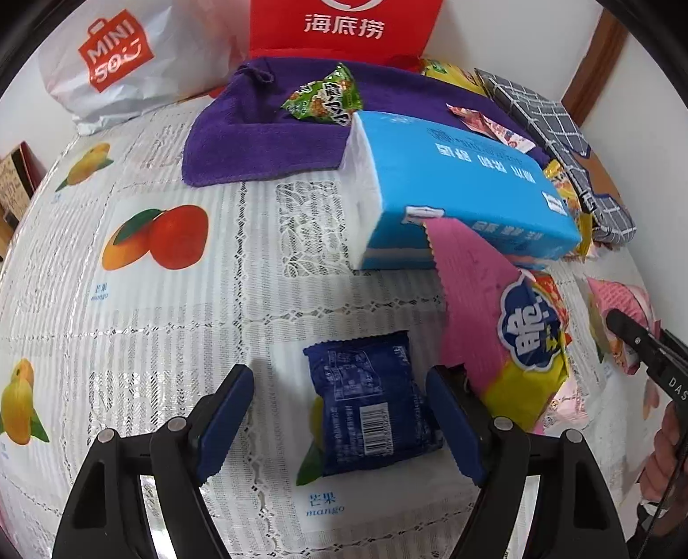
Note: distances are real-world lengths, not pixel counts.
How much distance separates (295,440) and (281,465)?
0.044 feet

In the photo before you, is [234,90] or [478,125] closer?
[234,90]

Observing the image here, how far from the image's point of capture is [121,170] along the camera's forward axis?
0.170 m

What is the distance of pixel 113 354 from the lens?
0.341ft

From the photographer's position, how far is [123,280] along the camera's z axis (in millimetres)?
125

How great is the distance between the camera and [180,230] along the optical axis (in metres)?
0.149

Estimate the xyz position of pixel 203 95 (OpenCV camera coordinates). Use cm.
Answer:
(-17.3, -23.4, 24.8)

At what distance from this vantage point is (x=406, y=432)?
0.100m

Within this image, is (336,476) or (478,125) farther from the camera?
(478,125)

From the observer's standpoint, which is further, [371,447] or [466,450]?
[371,447]

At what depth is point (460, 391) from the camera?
0.087 meters

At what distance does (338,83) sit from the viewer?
18.7 cm

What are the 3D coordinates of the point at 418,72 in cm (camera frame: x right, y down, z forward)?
(10.6, -29.6, 29.3)

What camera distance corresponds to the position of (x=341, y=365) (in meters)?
0.115

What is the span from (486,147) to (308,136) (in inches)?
4.61

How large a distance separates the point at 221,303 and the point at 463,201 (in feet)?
0.425

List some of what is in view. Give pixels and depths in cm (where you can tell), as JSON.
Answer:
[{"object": "fruit-print tablecloth", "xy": [168, 326], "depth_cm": 11.9}, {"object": "blue tissue pack", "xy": [456, 185], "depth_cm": 11.8}, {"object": "purple towel", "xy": [257, 136], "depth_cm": 15.5}, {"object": "green packet", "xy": [328, 96], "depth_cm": 19.4}, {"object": "dark blue snack packet", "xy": [367, 410], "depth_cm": 10.2}, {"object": "white Miniso bag", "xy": [120, 56]}]

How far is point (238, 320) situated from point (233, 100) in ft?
0.573
